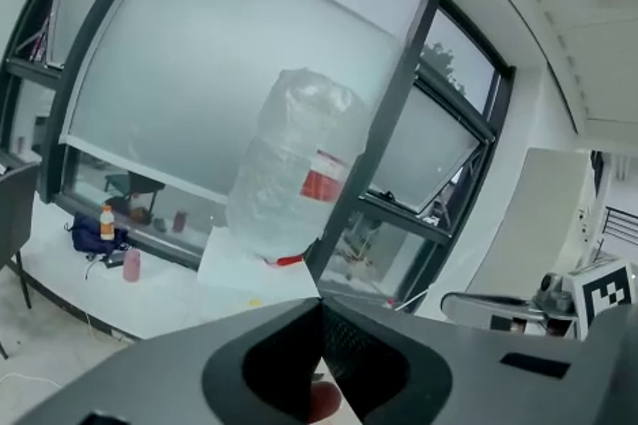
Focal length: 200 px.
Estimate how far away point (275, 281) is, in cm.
45.5
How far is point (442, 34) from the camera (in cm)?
108.0
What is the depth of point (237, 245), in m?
0.528
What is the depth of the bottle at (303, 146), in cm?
44.0
